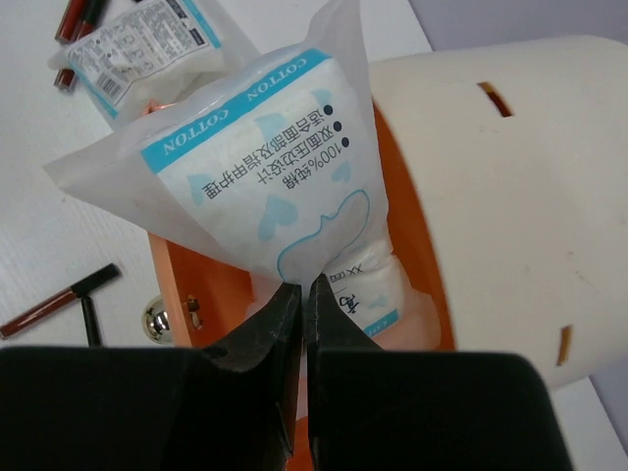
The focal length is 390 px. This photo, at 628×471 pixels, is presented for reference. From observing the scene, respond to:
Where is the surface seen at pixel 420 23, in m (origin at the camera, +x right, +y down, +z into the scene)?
(0.113, -0.242, 0.440)

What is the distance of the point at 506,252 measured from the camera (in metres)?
0.154

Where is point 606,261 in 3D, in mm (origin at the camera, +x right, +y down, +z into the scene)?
(125, 13, 168)

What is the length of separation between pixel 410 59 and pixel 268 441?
0.186 m

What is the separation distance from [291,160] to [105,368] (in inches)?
3.57

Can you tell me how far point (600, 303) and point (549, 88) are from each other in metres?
0.102

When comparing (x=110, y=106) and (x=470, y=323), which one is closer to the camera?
(x=470, y=323)

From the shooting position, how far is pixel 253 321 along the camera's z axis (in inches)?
3.74

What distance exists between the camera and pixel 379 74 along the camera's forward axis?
0.176 m

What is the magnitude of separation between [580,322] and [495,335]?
46 mm

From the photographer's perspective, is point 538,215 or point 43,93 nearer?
point 538,215

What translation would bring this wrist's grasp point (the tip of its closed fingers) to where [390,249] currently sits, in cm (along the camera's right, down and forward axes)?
(3.3, -1.2, 0.5)

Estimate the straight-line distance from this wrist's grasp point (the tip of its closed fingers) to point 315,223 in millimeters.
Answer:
34

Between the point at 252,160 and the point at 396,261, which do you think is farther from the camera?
the point at 396,261

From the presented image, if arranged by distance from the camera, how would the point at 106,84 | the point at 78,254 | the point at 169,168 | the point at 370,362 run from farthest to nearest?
the point at 78,254
the point at 106,84
the point at 169,168
the point at 370,362

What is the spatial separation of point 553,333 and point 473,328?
44mm

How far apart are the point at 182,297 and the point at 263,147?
0.060 metres

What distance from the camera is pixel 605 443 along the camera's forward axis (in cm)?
45.1

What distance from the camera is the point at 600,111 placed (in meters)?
0.179

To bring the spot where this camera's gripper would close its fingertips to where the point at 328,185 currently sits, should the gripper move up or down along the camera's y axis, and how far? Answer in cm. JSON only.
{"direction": "up", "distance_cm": 3.4}

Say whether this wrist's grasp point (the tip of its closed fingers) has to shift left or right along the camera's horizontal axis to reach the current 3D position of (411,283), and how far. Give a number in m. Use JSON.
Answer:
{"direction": "right", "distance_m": 0.044}

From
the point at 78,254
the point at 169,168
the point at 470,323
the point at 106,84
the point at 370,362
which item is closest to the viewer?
the point at 370,362

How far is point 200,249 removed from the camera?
0.120 meters

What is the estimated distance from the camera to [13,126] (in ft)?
1.112

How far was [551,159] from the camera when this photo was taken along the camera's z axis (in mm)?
165

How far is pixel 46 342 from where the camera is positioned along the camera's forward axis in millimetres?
331

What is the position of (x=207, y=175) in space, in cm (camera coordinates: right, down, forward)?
(-3.3, -1.7, 11.1)
